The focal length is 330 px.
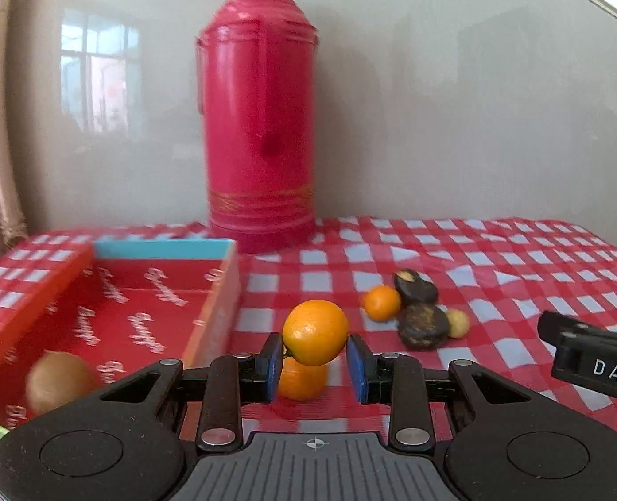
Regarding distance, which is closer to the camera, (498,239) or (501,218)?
(498,239)

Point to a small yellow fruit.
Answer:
(459,323)

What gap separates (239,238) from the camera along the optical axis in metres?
0.389

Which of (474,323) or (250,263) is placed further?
(250,263)

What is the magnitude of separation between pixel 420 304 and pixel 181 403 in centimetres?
21.7

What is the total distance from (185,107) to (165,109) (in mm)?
35

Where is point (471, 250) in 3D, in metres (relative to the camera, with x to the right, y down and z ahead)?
(0.219, -0.002, 0.408)

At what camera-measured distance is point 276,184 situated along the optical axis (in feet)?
1.217

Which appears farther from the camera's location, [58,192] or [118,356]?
[58,192]

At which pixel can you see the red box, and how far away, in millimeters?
(209, 310), 203 millimeters

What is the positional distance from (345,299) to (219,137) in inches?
8.89

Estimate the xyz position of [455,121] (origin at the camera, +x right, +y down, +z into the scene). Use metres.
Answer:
(0.239, -0.213, 0.477)

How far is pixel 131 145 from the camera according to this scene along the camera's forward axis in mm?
482

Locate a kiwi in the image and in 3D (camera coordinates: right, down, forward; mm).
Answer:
(60,382), at (-153, 79, 148)

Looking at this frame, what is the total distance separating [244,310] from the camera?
0.296m

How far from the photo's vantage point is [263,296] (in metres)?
0.316

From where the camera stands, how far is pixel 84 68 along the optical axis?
1.371ft

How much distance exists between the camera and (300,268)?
0.366m

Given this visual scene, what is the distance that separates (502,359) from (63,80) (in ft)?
2.473

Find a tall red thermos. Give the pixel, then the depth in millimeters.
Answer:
(261,132), 325 millimeters

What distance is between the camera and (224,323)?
243 mm
